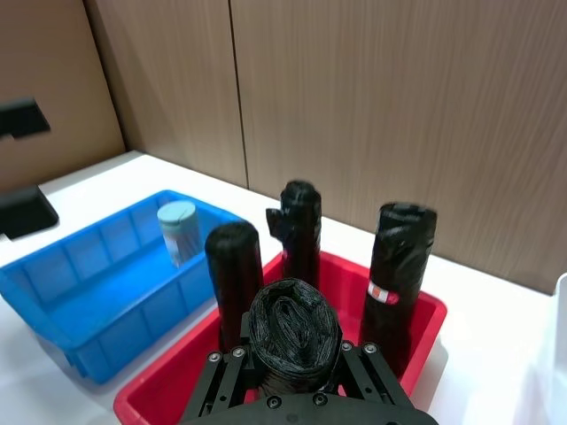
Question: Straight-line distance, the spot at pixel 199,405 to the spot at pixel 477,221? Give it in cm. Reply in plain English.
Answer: My estimate is 42 cm.

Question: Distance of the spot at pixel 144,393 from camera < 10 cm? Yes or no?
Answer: No.

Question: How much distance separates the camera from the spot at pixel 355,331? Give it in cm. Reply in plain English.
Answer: 37 cm or so.

